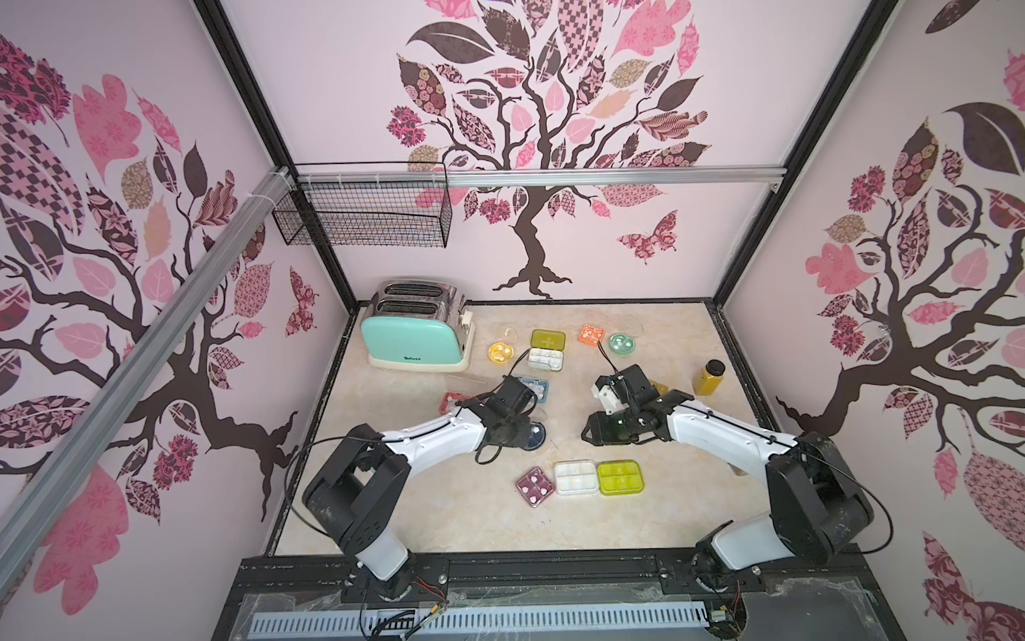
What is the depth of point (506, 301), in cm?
127.0
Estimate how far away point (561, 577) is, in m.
0.76
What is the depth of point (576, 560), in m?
0.78
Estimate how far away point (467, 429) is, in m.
0.59
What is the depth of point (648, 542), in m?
0.80
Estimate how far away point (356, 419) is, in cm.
97.6
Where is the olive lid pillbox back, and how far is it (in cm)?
(546, 351), 110.3 cm
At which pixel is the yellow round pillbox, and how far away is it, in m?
(501, 353), 1.096 m
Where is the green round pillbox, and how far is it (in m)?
(620, 343), 1.127 m
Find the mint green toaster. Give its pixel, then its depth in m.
(417, 326), 0.978 m
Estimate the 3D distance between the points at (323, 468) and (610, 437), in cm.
52.6
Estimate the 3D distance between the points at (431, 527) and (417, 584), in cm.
10.8
